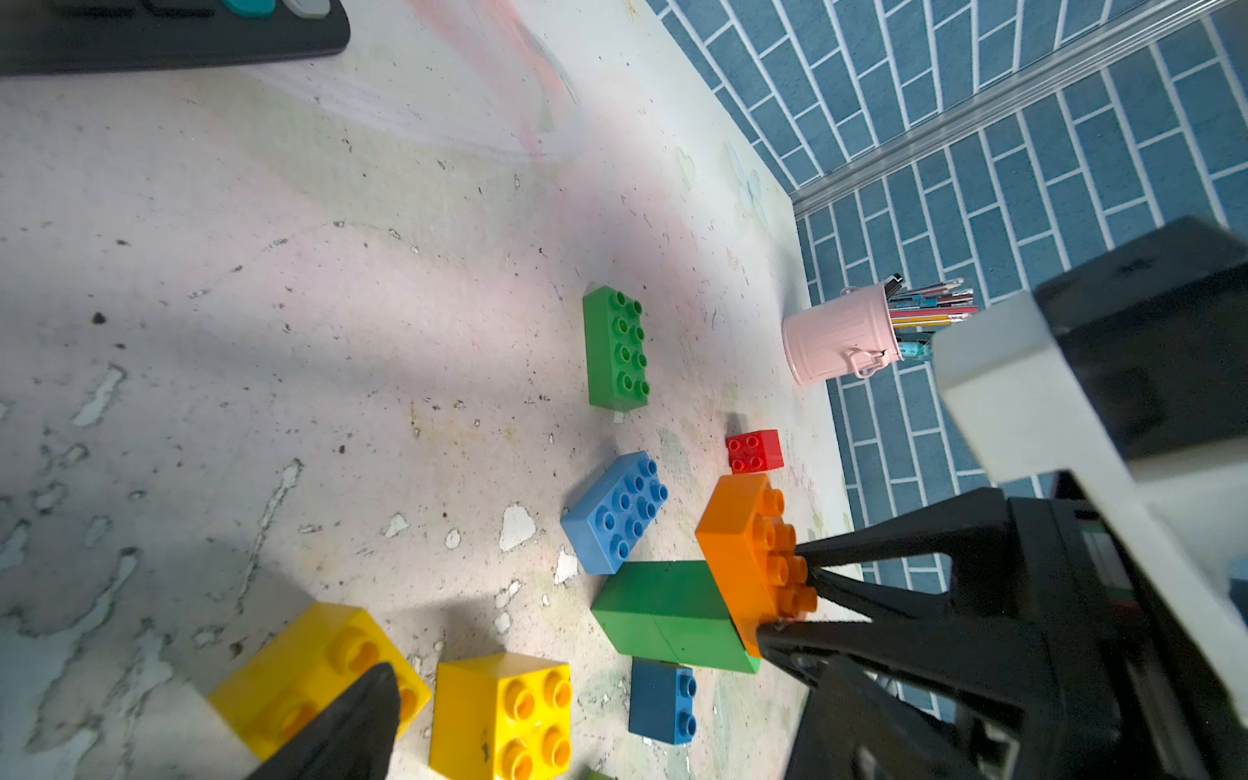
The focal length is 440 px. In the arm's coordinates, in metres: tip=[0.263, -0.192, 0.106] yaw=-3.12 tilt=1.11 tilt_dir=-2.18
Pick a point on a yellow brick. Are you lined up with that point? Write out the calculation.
Yellow brick: pixel (504, 697)
Going straight down, the gripper lands at: (402, 636)
Offset right in the image: about 0.017 m
Offset up in the image: about -0.015 m
Image right, in the arm's axes = (cos(yaw), sin(yaw)) = (cos(-3.12), sin(-3.12)) = (-1.000, -0.022)
Image up, in the arm's axes = (-sin(yaw), cos(yaw)) = (0.022, -1.000)
Move = offset right * image right + offset up * image up = 0.017 * (-1.000, -0.022) + (-0.015) * (0.022, -1.000) = (-0.017, 0.015) m
Goal = tip + move = (0.263, -0.192) + (-0.017, 0.015) = (0.246, -0.177) m
Distance to move = sqrt((-0.017)^2 + 0.015^2) = 0.023 m
Lined up (within 0.02 m)? 0.023 >= 0.02, so no
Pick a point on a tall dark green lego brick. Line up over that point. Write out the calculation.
Tall dark green lego brick: pixel (613, 312)
Going straight down, the gripper lands at: (402, 636)
Offset right in the image: about 0.088 m
Offset up in the image: about 0.154 m
Image right, in the arm's axes = (cos(yaw), sin(yaw)) = (cos(-3.12), sin(-3.12)) = (-1.000, -0.022)
Image up, in the arm's axes = (-sin(yaw), cos(yaw)) = (0.022, -1.000)
Move = offset right * image right + offset up * image up = 0.088 * (-1.000, -0.022) + 0.154 * (0.022, -1.000) = (-0.085, -0.156) m
Goal = tip + move = (0.263, -0.192) + (-0.085, -0.156) = (0.178, -0.348) m
Distance to move = sqrt((-0.085)^2 + (-0.156)^2) = 0.178 m
Lined up to begin with (within 0.02 m)? 0.178 >= 0.02, so no
